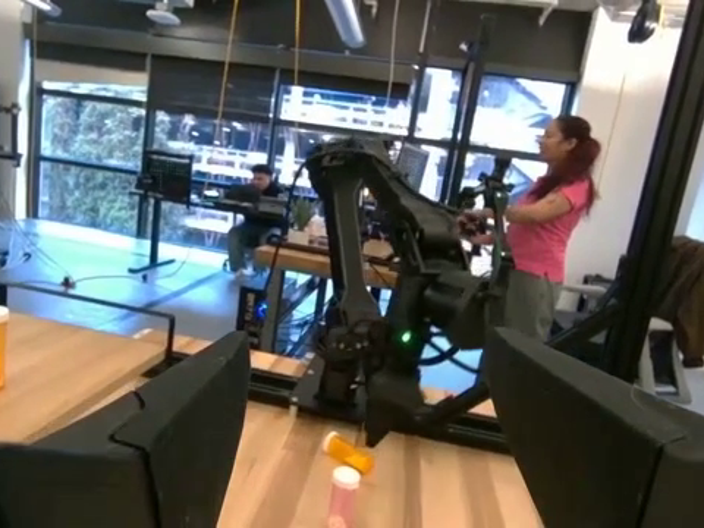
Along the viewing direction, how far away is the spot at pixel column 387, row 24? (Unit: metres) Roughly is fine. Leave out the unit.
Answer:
4.0
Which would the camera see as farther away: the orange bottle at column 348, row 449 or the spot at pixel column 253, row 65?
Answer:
spot at pixel column 253, row 65
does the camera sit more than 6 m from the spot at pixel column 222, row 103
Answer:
No.
